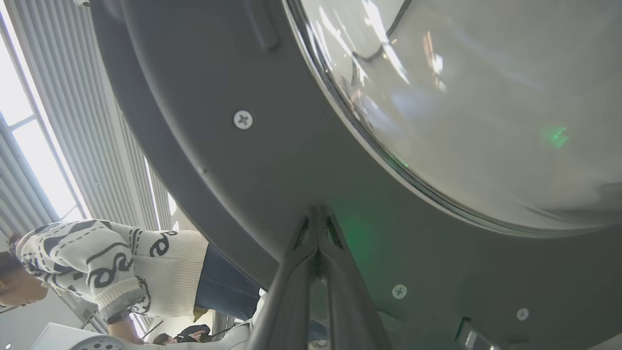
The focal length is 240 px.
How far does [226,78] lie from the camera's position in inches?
4.29

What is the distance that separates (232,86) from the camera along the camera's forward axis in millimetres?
110
